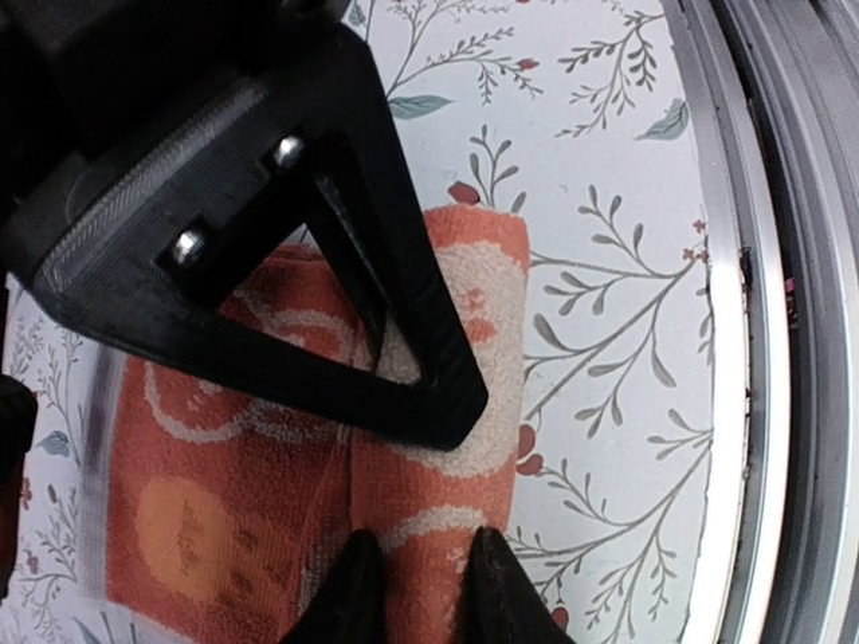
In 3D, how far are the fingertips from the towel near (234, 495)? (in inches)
Close to 2 inches.
